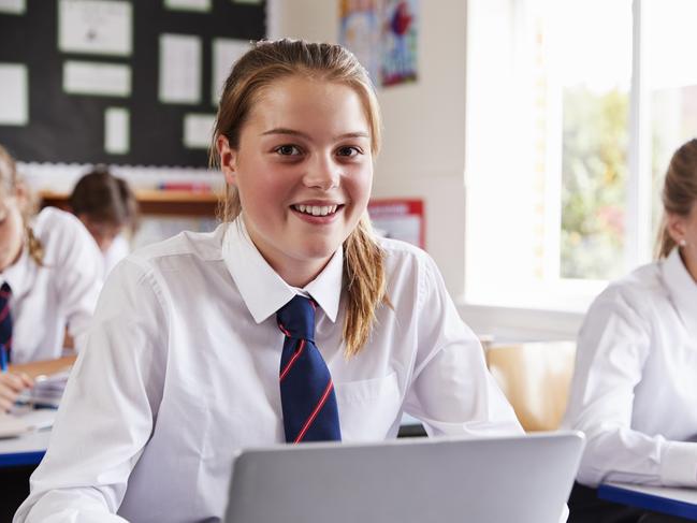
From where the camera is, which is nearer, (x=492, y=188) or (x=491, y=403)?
(x=491, y=403)

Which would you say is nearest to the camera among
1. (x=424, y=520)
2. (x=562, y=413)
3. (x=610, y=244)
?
(x=424, y=520)

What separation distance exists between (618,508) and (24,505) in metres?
1.32

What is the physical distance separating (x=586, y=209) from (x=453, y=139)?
63 centimetres

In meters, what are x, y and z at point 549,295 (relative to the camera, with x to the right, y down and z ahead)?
(0.81, 0.14, 3.91)

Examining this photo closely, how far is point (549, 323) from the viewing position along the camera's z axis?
354cm

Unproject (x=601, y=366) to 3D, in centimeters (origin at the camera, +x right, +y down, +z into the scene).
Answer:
(53, 22, 203)

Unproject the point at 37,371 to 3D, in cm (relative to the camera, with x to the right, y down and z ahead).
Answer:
(-79, 28, 246)

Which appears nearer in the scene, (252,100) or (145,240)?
(252,100)

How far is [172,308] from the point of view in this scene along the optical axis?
4.58 feet

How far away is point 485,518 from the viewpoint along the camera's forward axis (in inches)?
37.6

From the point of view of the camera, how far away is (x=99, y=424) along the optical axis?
128 centimetres

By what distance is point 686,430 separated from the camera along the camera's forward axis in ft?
6.95

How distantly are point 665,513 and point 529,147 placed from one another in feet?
8.10

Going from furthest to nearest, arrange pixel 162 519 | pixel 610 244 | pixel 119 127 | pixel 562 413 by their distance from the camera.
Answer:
1. pixel 119 127
2. pixel 610 244
3. pixel 562 413
4. pixel 162 519

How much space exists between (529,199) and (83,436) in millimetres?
3034

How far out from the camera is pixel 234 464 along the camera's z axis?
820 millimetres

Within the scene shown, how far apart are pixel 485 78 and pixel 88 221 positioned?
1761mm

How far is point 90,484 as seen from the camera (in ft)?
4.12

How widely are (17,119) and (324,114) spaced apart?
12.3ft

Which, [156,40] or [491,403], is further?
[156,40]

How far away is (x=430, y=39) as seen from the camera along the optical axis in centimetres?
415

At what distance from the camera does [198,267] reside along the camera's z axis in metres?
1.48
